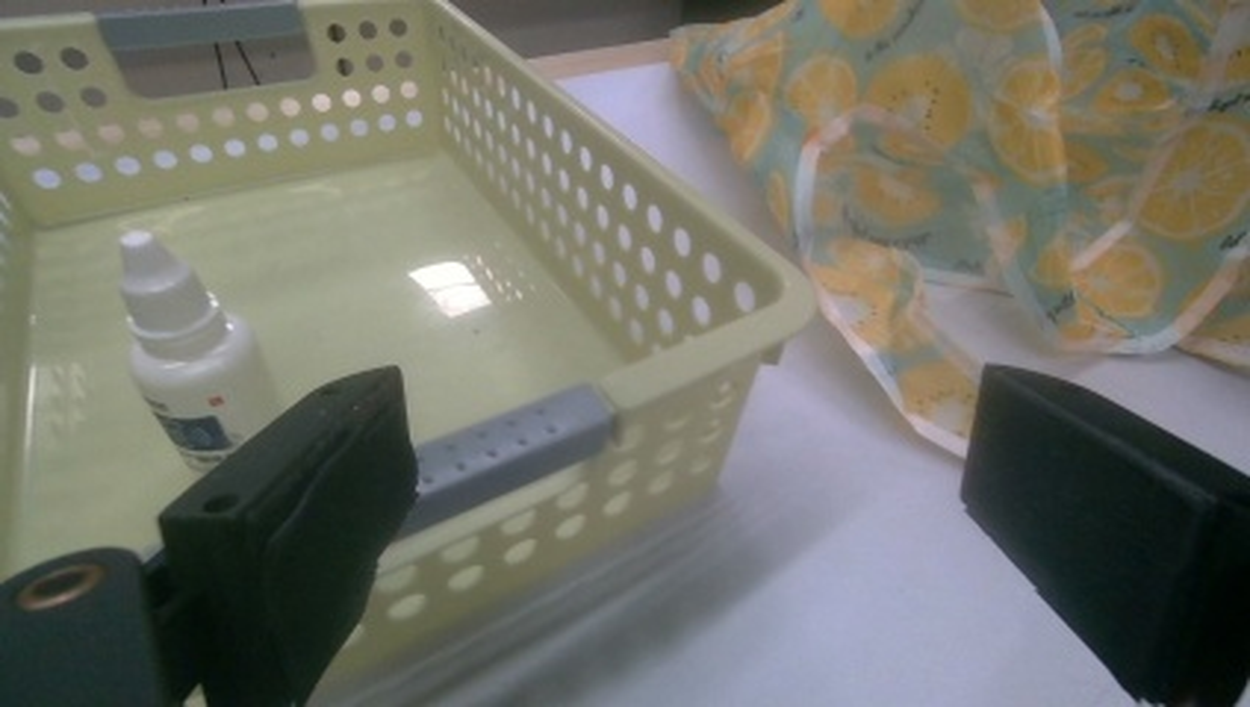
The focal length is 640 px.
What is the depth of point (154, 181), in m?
0.31
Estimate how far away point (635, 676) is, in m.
0.17
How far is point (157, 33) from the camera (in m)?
0.28
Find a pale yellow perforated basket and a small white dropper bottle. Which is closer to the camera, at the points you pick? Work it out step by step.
Pale yellow perforated basket: at (709, 222), depth ≈ 18.5 cm
Small white dropper bottle: at (184, 360), depth ≈ 16.4 cm
Depths: 16.4 < 18.5
Closer: small white dropper bottle
